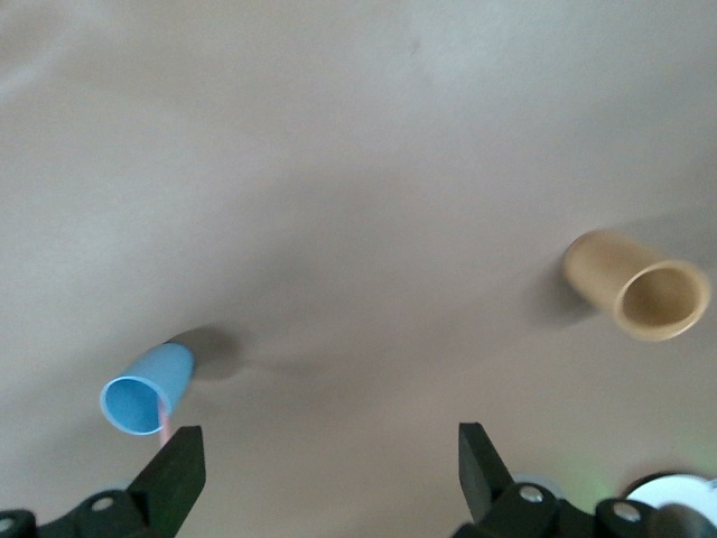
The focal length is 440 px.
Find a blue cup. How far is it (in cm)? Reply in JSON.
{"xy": [160, 374], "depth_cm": 49.6}
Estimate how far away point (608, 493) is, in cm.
64.3
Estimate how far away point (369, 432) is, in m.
0.618
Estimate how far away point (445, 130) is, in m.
0.479
